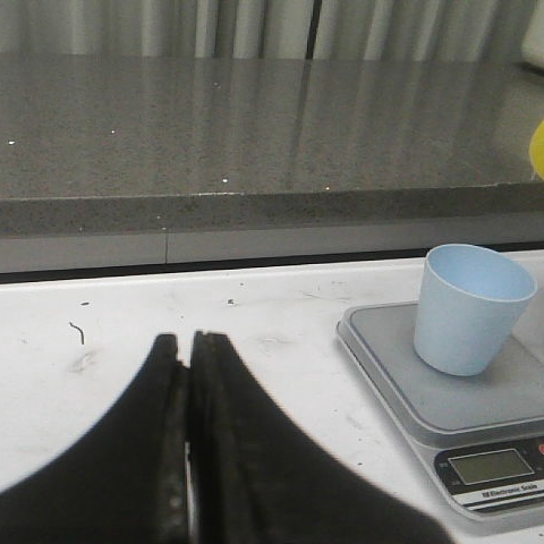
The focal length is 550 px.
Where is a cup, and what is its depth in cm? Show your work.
Location: (492, 280)
Edges: (434, 367), (492, 251)
Size in the image = √((492 − 434)² + (367 − 251)²) = 130 px
Real size ≈ 10.1 cm
Distance from the camera = focal length × real size ÷ size in the image = 550 × 10.1 ÷ 130 = 42.7 cm
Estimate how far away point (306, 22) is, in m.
1.14
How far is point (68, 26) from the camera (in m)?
1.07
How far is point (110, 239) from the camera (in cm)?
57.6
